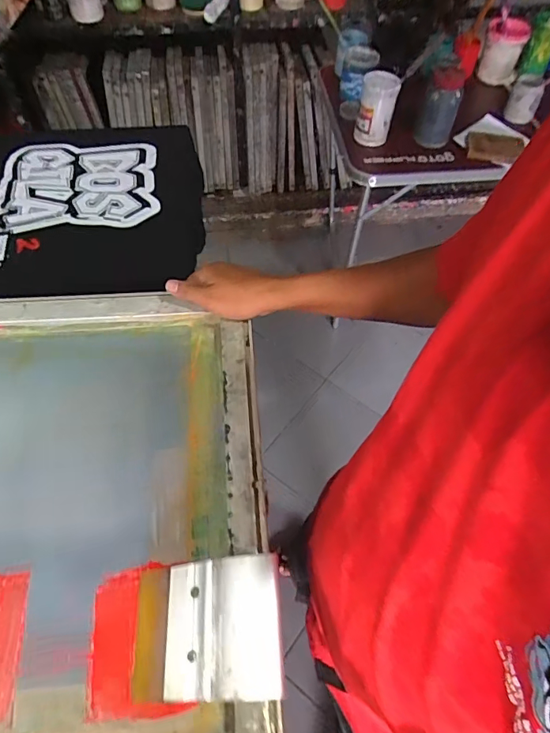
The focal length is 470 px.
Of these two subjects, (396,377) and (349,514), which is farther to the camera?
(396,377)

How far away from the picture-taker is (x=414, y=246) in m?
2.07

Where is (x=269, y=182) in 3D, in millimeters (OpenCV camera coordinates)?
(-21, -765, 1932)

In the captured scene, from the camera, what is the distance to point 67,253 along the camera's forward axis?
754 millimetres

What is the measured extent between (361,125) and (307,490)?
3.584ft

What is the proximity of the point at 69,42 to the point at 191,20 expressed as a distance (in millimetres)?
368

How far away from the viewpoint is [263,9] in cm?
150.3

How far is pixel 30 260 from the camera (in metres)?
0.73

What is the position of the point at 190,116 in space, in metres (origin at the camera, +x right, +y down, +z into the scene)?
(-0.315, -0.928, 1.730)

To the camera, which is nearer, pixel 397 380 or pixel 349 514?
pixel 349 514

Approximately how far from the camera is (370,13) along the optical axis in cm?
152.7

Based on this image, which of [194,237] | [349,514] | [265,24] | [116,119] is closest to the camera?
[349,514]

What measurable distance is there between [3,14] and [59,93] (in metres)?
0.31

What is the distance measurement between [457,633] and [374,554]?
0.07 m

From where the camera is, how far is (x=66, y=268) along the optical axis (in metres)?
0.77

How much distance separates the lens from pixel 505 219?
283 mm

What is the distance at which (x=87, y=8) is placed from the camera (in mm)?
1327

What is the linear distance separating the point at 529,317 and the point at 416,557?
0.526ft

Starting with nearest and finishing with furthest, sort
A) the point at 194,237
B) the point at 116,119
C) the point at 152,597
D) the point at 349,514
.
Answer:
1. the point at 349,514
2. the point at 152,597
3. the point at 194,237
4. the point at 116,119

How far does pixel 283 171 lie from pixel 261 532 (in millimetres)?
1757

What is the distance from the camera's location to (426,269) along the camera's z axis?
1.647 ft

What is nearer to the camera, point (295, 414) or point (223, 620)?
point (223, 620)

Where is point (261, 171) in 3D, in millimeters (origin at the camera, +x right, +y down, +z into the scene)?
(-56, -789, 1881)
